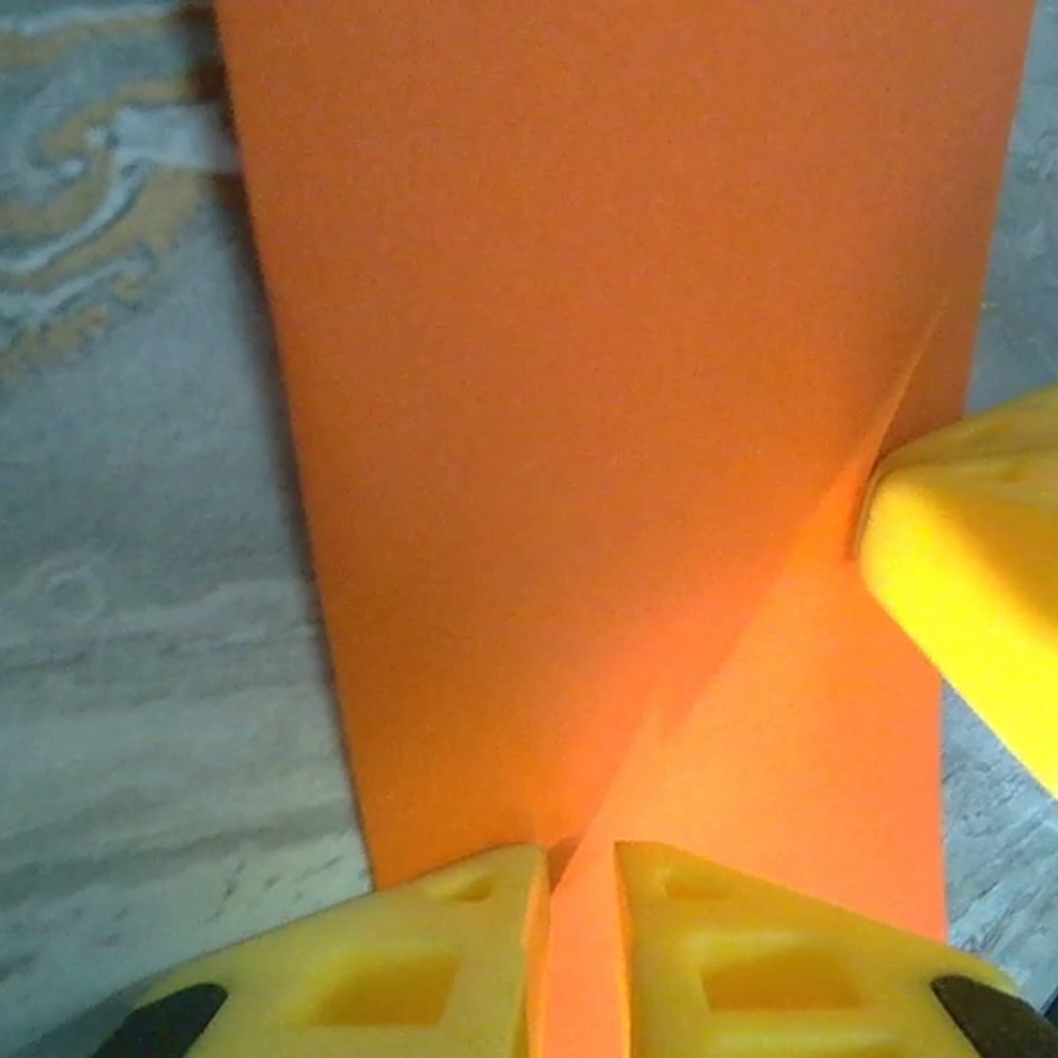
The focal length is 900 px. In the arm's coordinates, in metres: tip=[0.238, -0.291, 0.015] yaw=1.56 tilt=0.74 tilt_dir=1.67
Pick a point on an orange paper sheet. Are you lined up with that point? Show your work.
Orange paper sheet: pixel (625, 274)
Spot straight below the gripper: (558, 882)
Error right in the image: about 0.007 m
Error up in the image: about 0.061 m
Image right, in the arm's axes = (cos(yaw), sin(yaw)) = (cos(1.56), sin(1.56)) = (0.011, 1.000)
Image up, in the arm's axes = (-sin(yaw), cos(yaw)) = (-1.000, 0.011)
Move = error right * image right + error up * image up = 0.007 * (0.011, 1.000) + 0.061 * (-1.000, 0.011) = (-0.061, 0.008) m
New position = tip + move = (0.238, -0.291) + (-0.061, 0.008) = (0.177, -0.283) m
Length of the move = sqrt((-0.061)^2 + 0.008^2) = 0.062 m
Lined up (within 0.02 m)? 0.062 >= 0.02, so no
